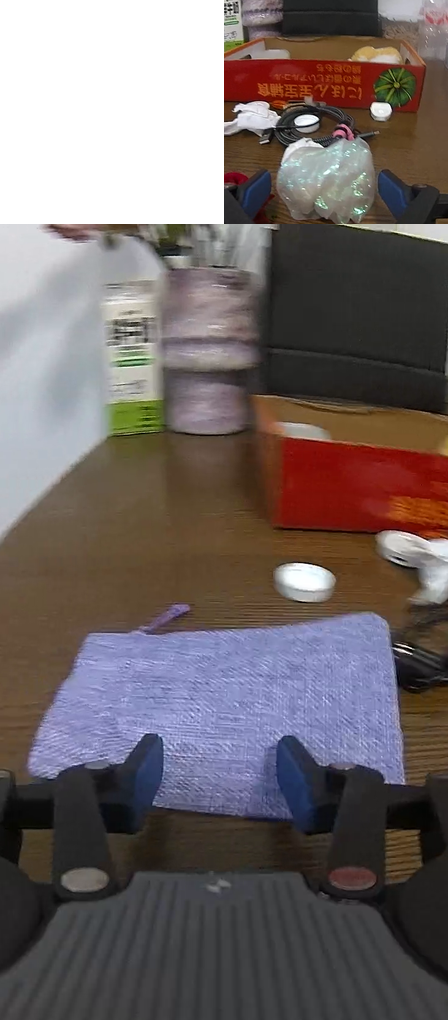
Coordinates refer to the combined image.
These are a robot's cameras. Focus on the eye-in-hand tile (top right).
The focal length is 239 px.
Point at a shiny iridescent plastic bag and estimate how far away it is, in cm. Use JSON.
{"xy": [325, 179], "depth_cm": 14.4}
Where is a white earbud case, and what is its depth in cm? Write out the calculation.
Position in the image: (380, 111)
Edges: (370, 111), (392, 112)
Span in pixels = √((392 - 370)² + (112 - 111)²) = 22 px
Physical span ≈ 3.0 cm
Distance from the camera = focal length × physical span / span in pixels = 239 × 3.0 / 22 = 32.6 cm
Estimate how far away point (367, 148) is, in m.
0.16
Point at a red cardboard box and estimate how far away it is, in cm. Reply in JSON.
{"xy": [317, 86], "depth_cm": 33.1}
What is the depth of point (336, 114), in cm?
29.8
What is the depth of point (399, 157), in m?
0.24
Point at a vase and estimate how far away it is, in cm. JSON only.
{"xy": [261, 8], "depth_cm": 58.9}
